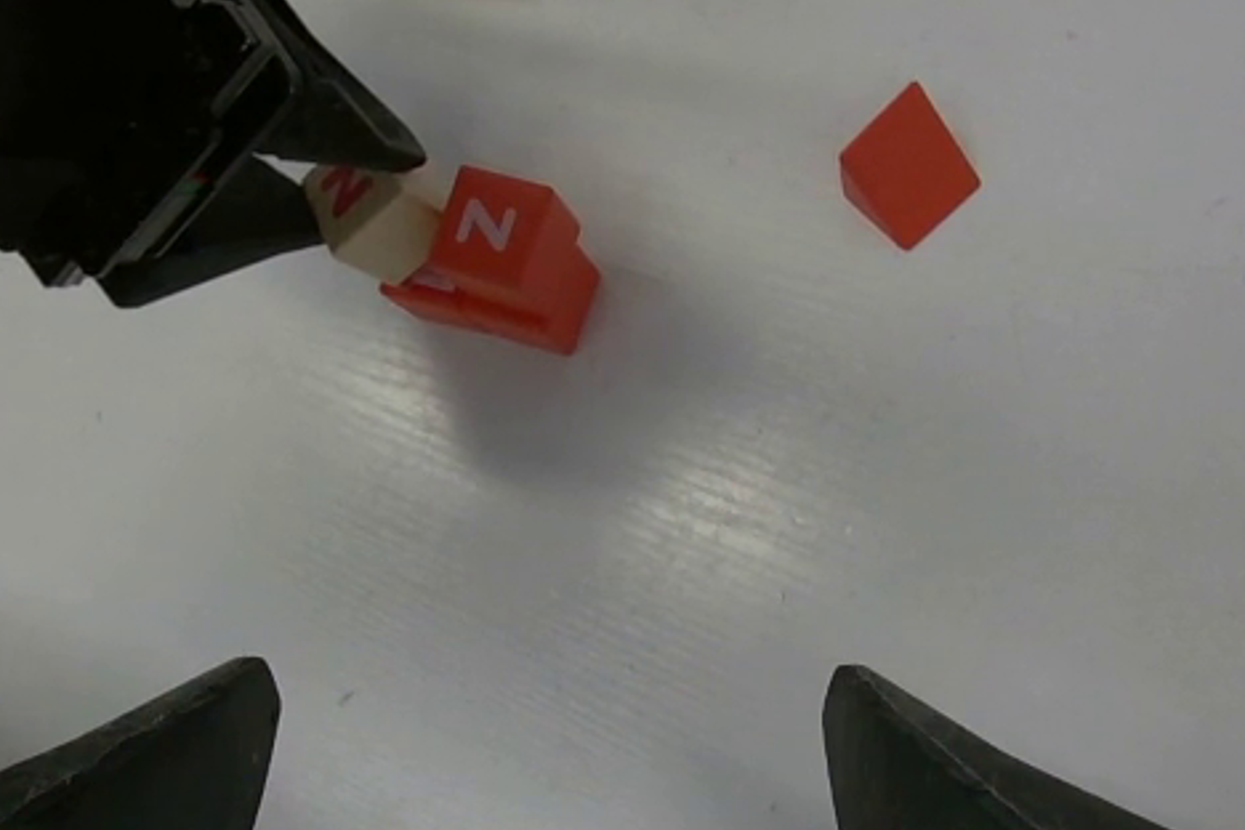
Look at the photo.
Would pushing the red roof-shaped block near x=908, y=174 to the right, as seen from the camera, move it toward the red lettered cube near x=504, y=243?
no

If the image were flipped horizontally, which would be further left, the red roof-shaped block near x=908, y=174 or the red lettered cube near x=504, y=243?
the red roof-shaped block

